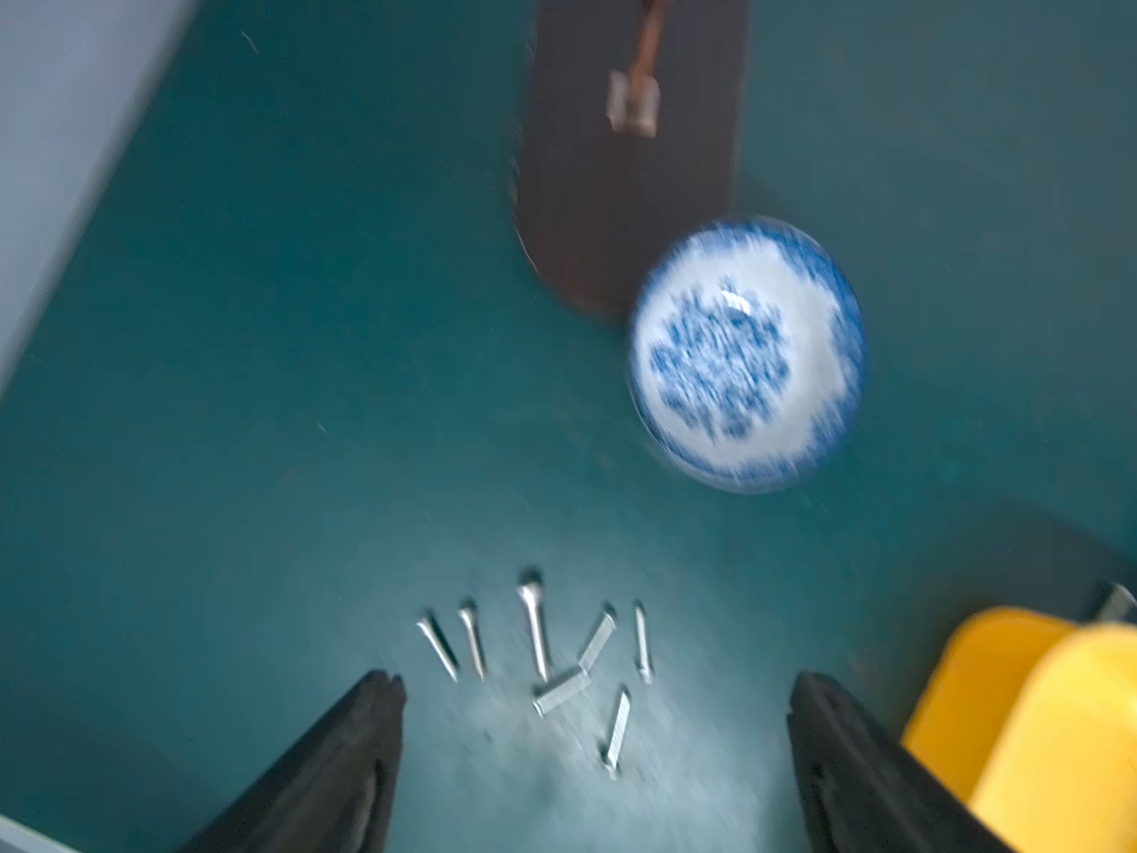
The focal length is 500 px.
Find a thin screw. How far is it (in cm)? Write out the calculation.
Position in the image: (426, 622)
Edge pixels: (422, 615), (456, 681)
Span in pixels = √((456 - 422)² + (681 - 615)²) = 74 px
Actual span ≈ 3.8 cm
Depth = focal length × actual span / span in pixels = 500 × 3.8 / 74 = 25.7 cm
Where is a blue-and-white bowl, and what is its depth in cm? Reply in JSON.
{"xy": [745, 331], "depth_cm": 27.6}
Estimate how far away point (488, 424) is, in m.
0.28
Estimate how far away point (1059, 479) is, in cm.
29.3
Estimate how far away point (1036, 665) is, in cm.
22.9
